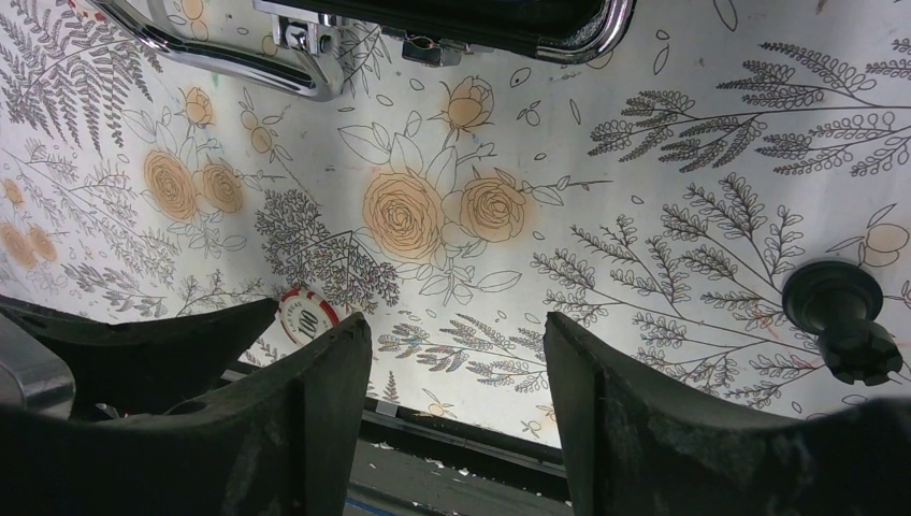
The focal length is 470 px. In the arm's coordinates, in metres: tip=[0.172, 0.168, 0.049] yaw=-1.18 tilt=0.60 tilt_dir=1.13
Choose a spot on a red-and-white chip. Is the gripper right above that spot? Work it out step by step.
Red-and-white chip: at (308, 317)
Where the gripper would land: (506, 263)
Error right in the image ≈ -0.109 m
Error up in the image ≈ -0.052 m
Image right, in the arm's axes = (cos(yaw), sin(yaw)) = (cos(-1.18), sin(-1.18)) = (0.381, -0.925)
Image up, in the arm's axes = (-sin(yaw), cos(yaw)) = (0.925, 0.381)
Move = error right × image right + error up × image up = -0.109 × (0.381, -0.925) + (-0.052) × (0.925, 0.381) = (-0.090, 0.081) m
Target = tip + move = (0.172, 0.168) + (-0.090, 0.081) = (0.082, 0.249) m
Distance to move = √((-0.090)² + 0.081²) = 0.121 m
Lined up (within 0.02 m)? 0.121 ≥ 0.02, so no
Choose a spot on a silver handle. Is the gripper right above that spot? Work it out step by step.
Silver handle: at (314, 81)
Where the gripper would land: (506, 263)
Error right in the image ≈ -0.069 m
Error up in the image ≈ 0.068 m
Image right, in the arm's axes = (cos(yaw), sin(yaw)) = (cos(-1.18), sin(-1.18)) = (0.381, -0.925)
Image up, in the arm's axes = (-sin(yaw), cos(yaw)) = (0.925, 0.381)
Move = error right × image right + error up × image up = -0.069 × (0.381, -0.925) + 0.068 × (0.925, 0.381) = (0.037, 0.090) m
Target = tip + move = (0.172, 0.168) + (0.037, 0.090) = (0.209, 0.258) m
Distance to move = √(0.037² + 0.090²) = 0.097 m
Lined up (within 0.02 m)? 0.097 ≥ 0.02, so no
